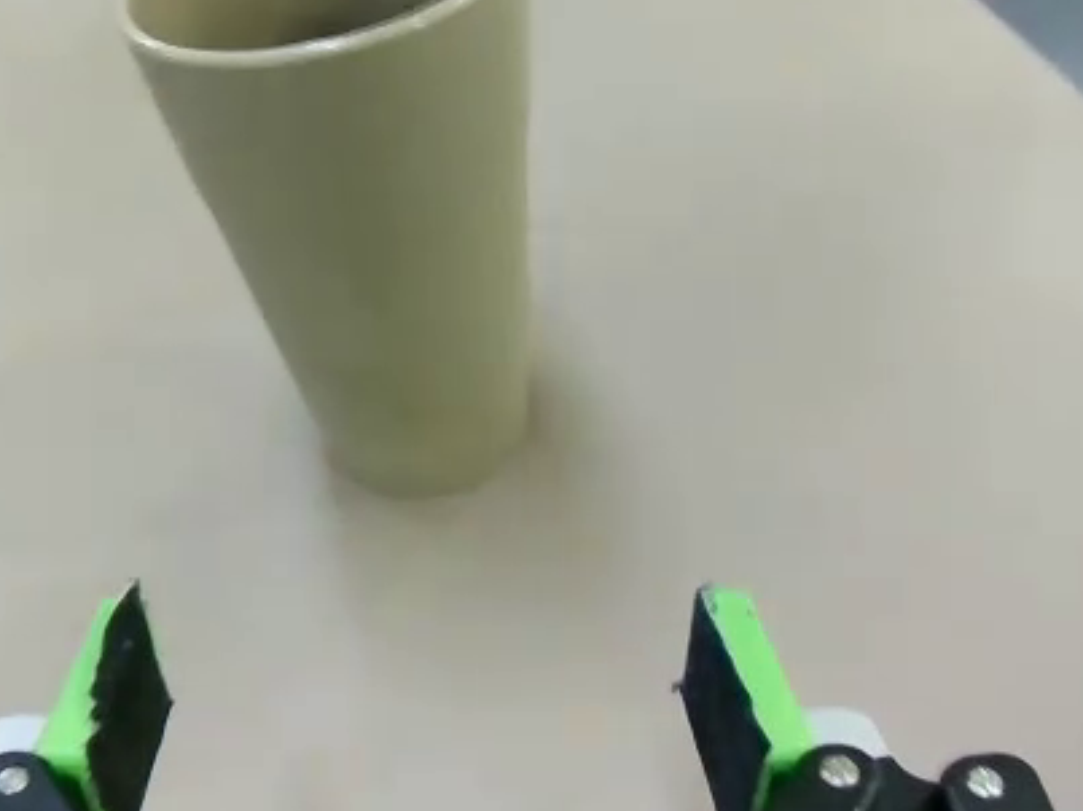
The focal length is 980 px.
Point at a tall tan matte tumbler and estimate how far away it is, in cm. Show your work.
Position in the image: (307, 14)
Edge pixels: (194, 182), (525, 182)
Size in pixels = 525 - 194 = 331 px
Physical size ≈ 7.4 cm
Depth = focal length * physical size / size in pixels = 980 * 7.4 / 331 = 21.9 cm
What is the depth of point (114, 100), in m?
0.457
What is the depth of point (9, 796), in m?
0.082
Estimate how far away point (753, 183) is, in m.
0.355
